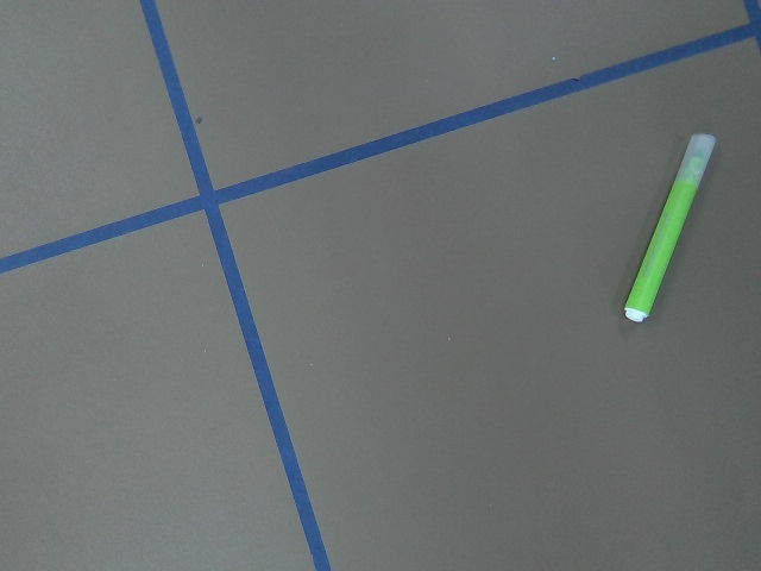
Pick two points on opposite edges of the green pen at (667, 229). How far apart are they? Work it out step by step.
Real size ≈ 13.5 cm
Endpoints: (632, 320), (704, 134)
Size in pixels = √((704 - 632)² + (320 - 134)²) = 199 px
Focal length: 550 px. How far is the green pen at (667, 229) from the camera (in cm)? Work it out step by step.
Depth = focal length · real size / size in pixels = 550 · 13.5 / 199 = 37.3 cm
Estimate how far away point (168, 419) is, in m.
0.38
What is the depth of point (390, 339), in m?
0.38
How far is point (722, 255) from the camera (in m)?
0.38
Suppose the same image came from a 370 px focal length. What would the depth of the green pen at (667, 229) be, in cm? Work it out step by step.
Depth = focal length · real size / size in pixels = 370 · 13.5 / 199 = 25.1 cm
